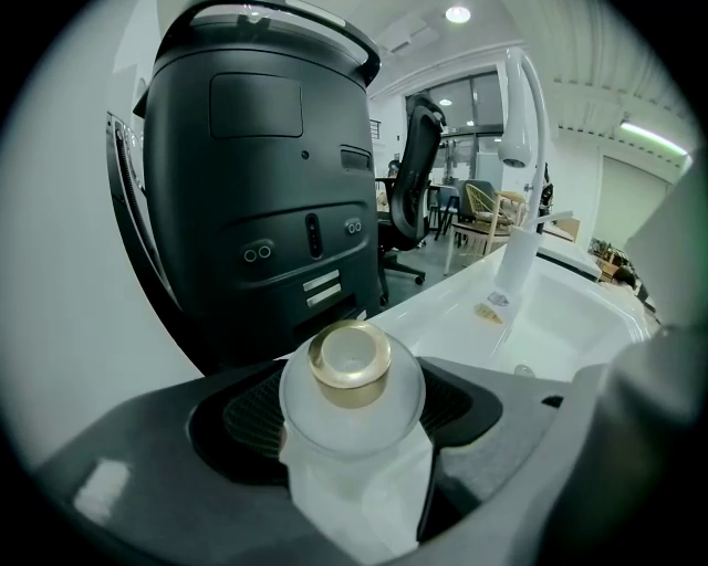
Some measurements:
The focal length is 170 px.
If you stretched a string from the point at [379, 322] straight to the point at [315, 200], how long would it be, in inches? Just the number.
10.2
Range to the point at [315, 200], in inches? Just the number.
11.9
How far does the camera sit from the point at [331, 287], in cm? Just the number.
40.0
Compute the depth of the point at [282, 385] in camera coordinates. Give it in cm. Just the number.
8.0
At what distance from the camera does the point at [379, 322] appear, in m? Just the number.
0.169
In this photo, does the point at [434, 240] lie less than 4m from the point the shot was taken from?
yes
